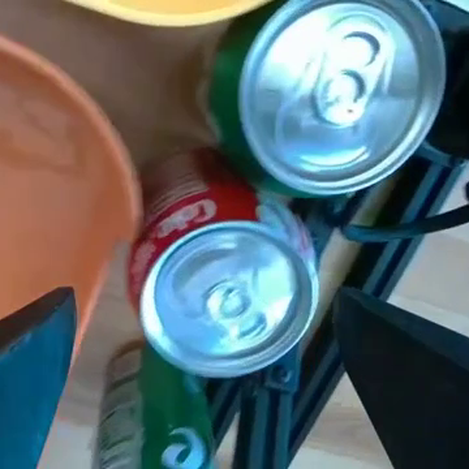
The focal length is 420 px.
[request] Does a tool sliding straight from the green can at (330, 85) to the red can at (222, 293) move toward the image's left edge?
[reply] yes
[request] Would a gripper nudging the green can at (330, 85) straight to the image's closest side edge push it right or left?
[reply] right
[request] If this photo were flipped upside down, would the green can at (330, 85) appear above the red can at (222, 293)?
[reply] no
